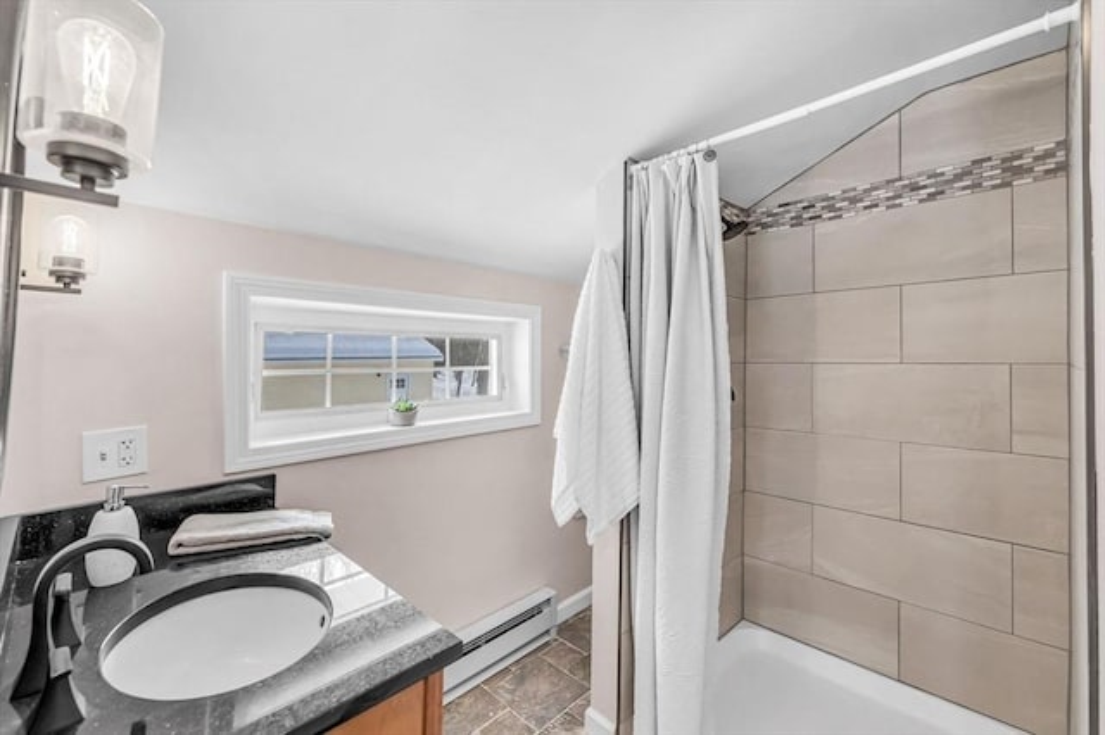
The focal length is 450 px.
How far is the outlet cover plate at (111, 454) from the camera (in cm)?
106.7
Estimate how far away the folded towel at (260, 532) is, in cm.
108.2
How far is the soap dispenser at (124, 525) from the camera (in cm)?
93.6
